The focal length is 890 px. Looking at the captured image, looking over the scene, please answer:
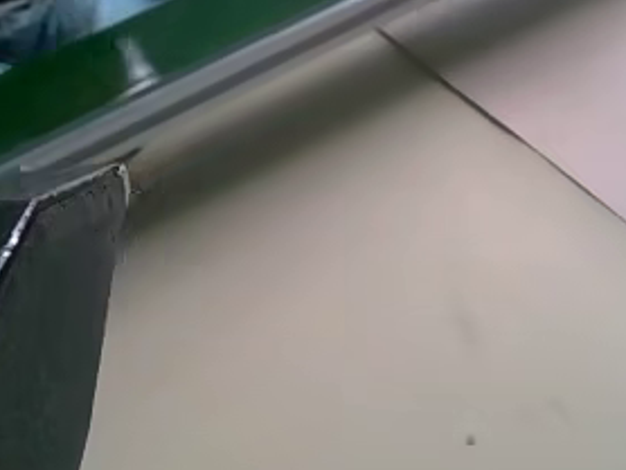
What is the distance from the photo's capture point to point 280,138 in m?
0.460

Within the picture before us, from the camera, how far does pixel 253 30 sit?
0.402 metres

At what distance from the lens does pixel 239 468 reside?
1.039ft

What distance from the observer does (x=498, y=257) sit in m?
0.360

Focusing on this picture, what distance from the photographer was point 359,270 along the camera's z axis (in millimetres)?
376

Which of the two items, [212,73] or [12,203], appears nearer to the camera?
[12,203]

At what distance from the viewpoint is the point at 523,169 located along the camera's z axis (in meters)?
0.397

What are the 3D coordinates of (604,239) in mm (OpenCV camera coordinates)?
(116, 1, 351)

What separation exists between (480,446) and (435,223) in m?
0.115

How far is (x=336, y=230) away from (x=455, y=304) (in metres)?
0.074

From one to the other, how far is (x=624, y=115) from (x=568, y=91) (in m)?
0.036

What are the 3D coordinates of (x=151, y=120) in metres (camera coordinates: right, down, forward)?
(-0.068, -0.050, 0.381)

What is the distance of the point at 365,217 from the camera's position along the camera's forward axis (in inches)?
15.73

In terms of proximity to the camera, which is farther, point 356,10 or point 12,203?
point 356,10

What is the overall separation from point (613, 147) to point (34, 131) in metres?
0.249

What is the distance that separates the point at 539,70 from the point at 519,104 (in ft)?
0.101

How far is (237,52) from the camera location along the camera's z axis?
1.288 ft

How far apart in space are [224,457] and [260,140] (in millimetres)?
189

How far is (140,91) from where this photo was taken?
14.87 inches

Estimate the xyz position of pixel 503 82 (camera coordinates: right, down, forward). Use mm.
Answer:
(98, -79, 450)
